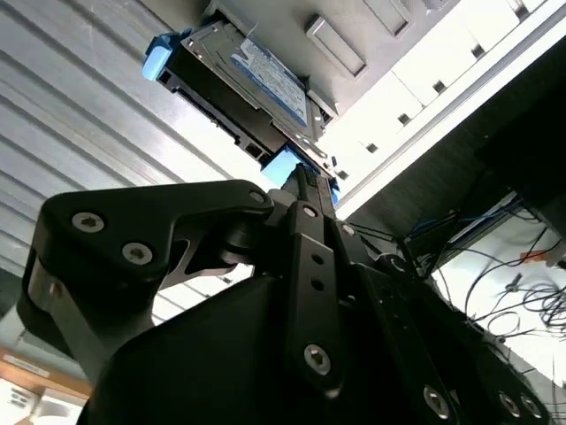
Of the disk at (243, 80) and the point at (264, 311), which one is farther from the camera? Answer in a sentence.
The disk at (243, 80) is deeper.

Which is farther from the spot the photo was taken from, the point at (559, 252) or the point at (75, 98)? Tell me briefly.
The point at (559, 252).

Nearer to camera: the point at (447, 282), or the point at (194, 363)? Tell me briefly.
The point at (194, 363), by the look of it.

